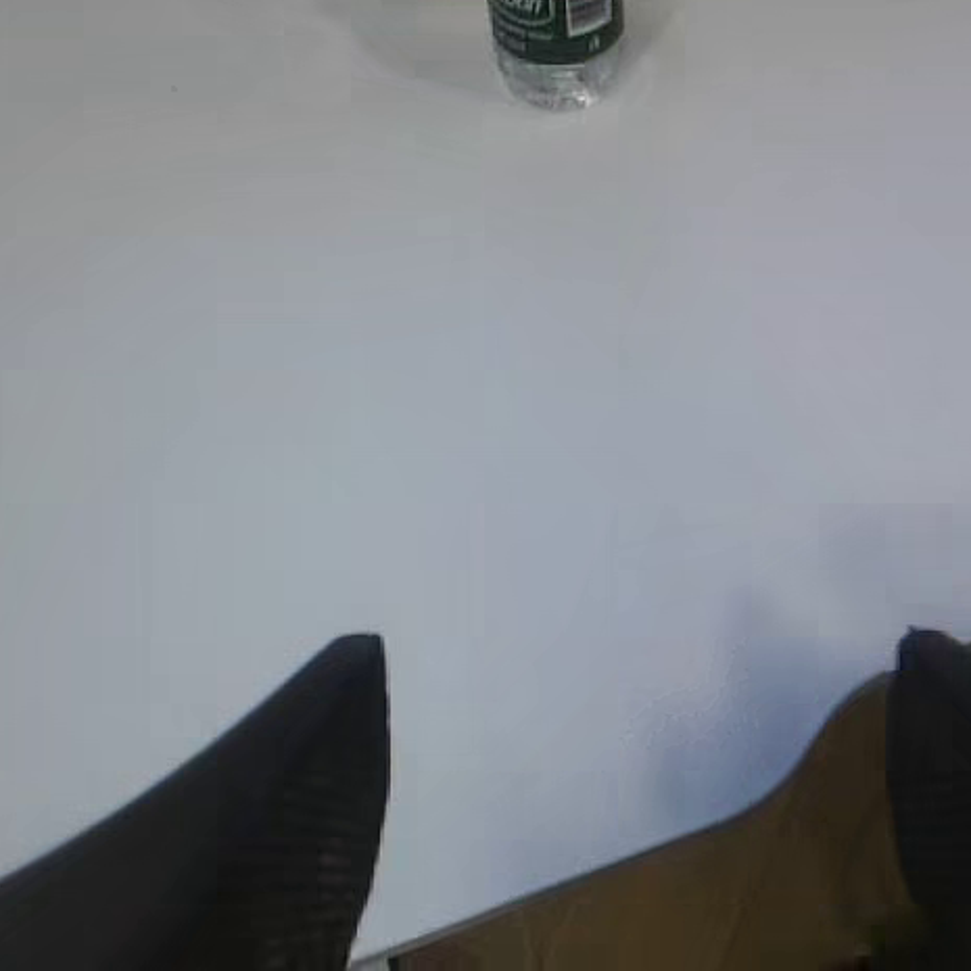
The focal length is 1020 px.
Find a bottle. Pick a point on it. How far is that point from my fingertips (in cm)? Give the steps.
Where the fingertips would meet: pixel (637, 707), depth: about 12.0 cm
Bottle: pixel (556, 19), depth: about 42.6 cm
Forward = object depth - fingertip depth = 42.6 - 12.0 = 30.6 cm
Right of the fingertips: about -2.8 cm
Down from the fingertips: about -20.4 cm
Distance = sqrt(forward^2 + right^2 + down^2) = sqrt(30.6^2 + (-2.8)^2 + (-20.4)^2) = 36.9 cm
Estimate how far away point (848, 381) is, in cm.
38.8
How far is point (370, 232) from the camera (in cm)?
43.5
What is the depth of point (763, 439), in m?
0.376
